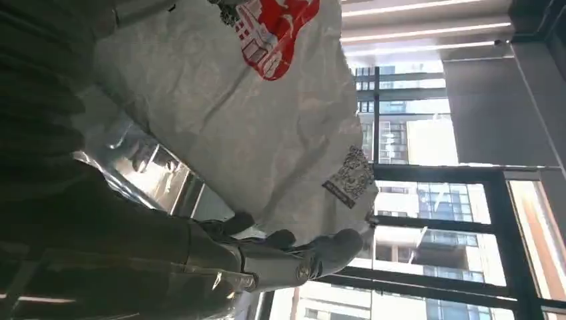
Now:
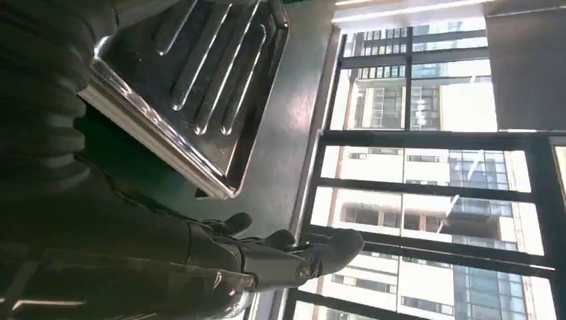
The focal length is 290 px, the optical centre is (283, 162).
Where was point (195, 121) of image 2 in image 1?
moved
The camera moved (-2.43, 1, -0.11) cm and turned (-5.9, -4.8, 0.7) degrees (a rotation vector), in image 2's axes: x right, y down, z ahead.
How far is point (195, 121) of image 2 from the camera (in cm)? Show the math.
Match in image 1: it moved, so can't triangulate
Estimated depth ≈ 30.3 cm
